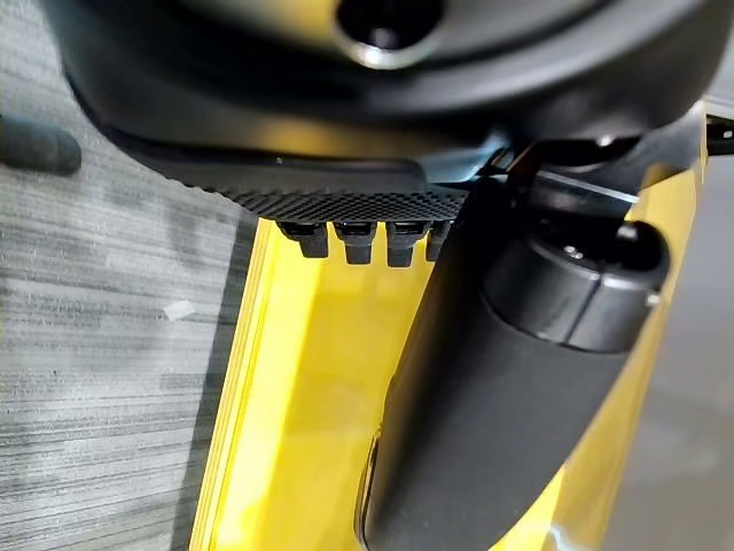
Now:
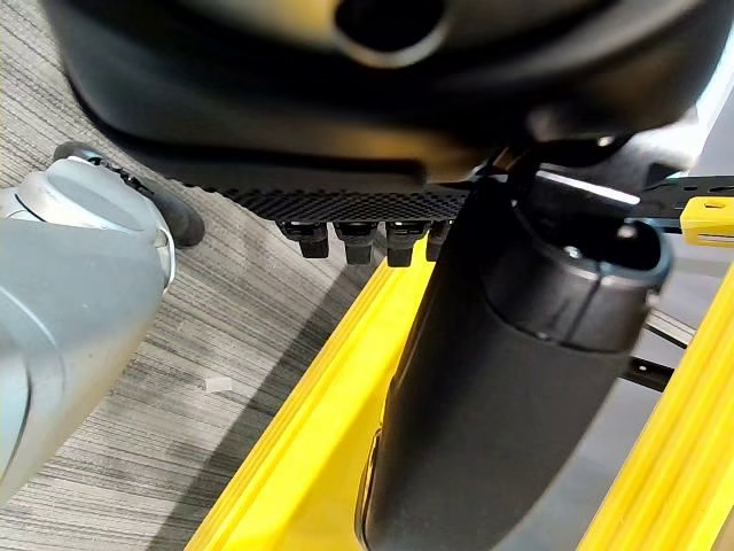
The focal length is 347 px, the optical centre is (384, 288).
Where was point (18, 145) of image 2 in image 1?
out of view
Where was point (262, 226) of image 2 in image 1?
hidden
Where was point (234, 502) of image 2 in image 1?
[233, 389]
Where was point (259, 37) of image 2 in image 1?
on the gripper
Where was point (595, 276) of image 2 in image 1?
on the gripper
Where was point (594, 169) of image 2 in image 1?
on the gripper
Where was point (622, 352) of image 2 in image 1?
on the gripper
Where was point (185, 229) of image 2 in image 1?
[56, 156]
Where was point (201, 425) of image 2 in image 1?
[182, 352]
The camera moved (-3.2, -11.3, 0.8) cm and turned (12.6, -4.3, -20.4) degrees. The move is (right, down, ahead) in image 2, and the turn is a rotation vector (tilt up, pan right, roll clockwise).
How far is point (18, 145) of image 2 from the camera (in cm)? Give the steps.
Match in image 1: out of view, so can't triangulate
Depth by eye ≈ 41.9 cm
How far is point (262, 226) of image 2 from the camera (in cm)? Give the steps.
Match in image 1: hidden, so can't triangulate
Depth by eye ≈ 57.3 cm
